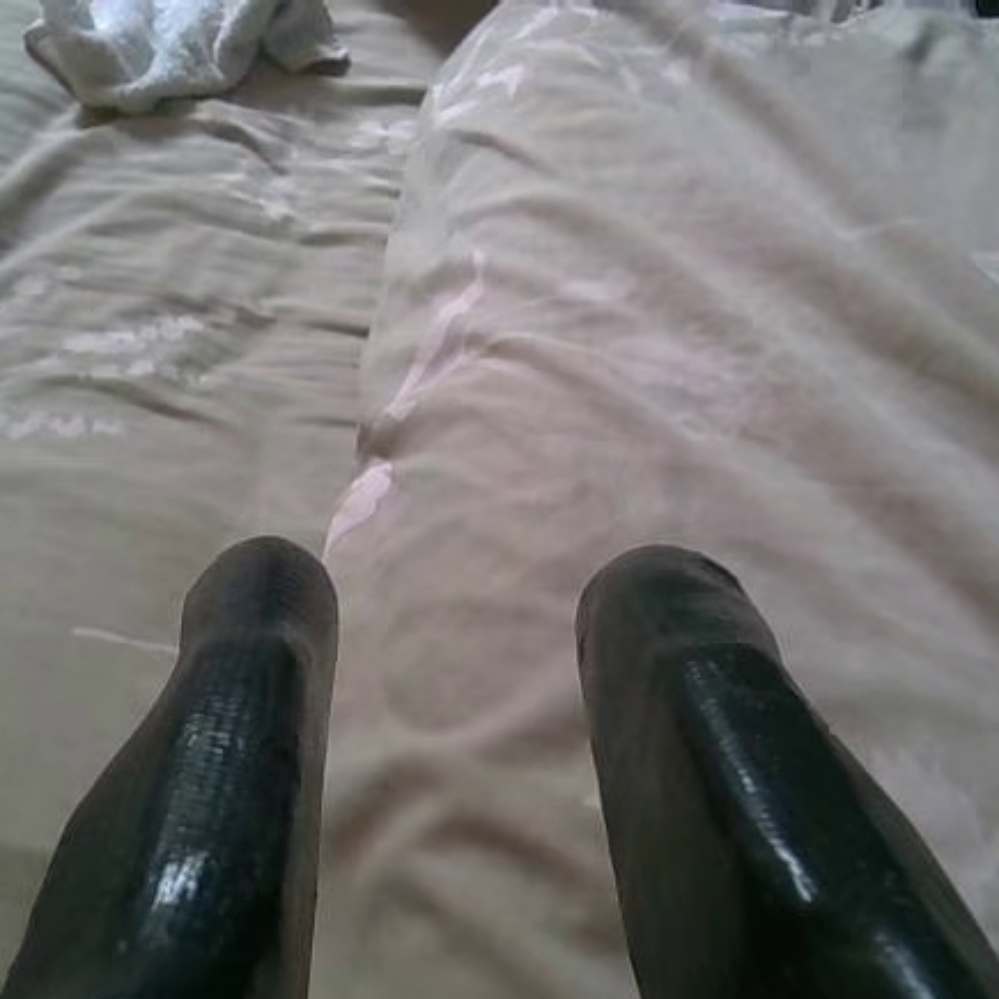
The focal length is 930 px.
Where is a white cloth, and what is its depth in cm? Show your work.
Position in the image: (125, 56)
Edge pixels: (33, 56), (345, 56)
Apparent span = 345 - 33 = 312 px
True span ≈ 18.9 cm
Distance = focal length · true span / apparent span = 930 · 18.9 / 312 = 56.3 cm
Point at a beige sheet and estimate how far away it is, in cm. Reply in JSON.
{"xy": [752, 288], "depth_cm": 31.5}
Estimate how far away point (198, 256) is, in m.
0.47
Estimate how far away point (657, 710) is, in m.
0.08
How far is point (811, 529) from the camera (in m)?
0.25
